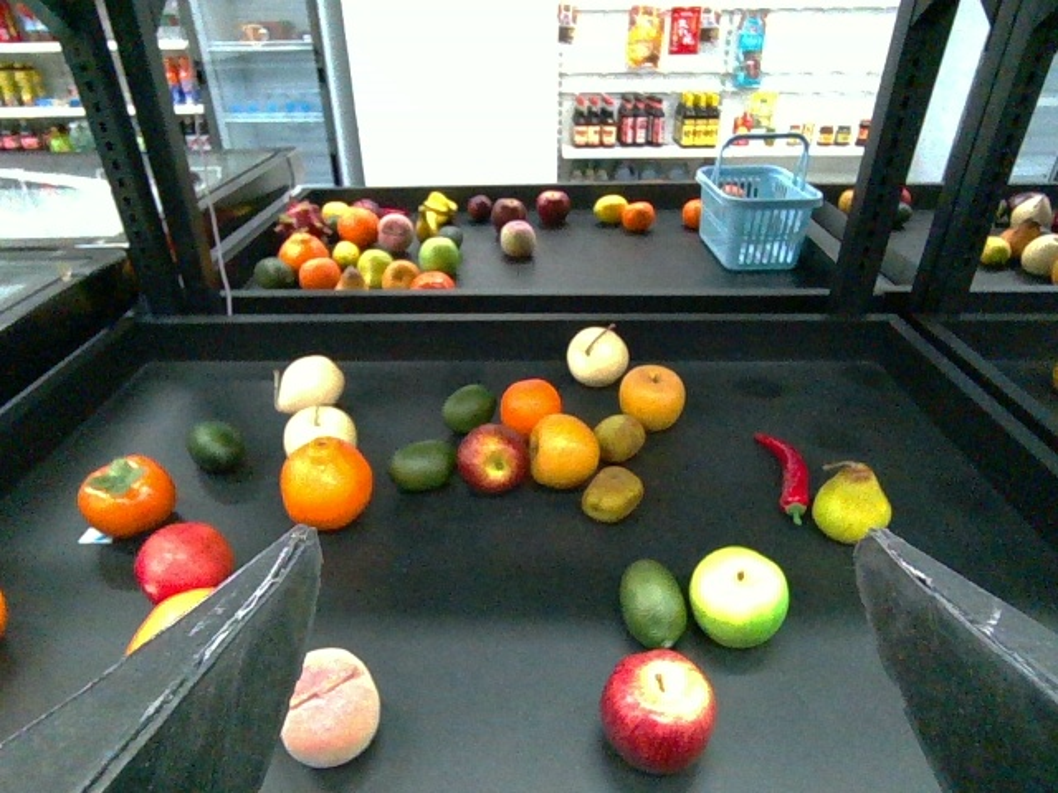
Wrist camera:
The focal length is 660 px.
Q: How far is the red apple near column 658, row 711 from me, looking through this camera (inches)?
A: 17.9
Q: How far is the blue basket from me, looking through this camera (inches)?
A: 54.0
Q: How far is the pear from me, looking through this camera (inches)?
A: 26.5
Q: How far is the green apple near column 738, row 595 from me, looking through this camera (inches)?
A: 22.0
Q: Does the green apple near column 738, row 595 fit in 2 inches of space side to side? Yes or no?
A: no
Q: Now find how far the blue basket near column 759, row 215 is from the pear near column 853, row 504. (in inches)
A: 34.2
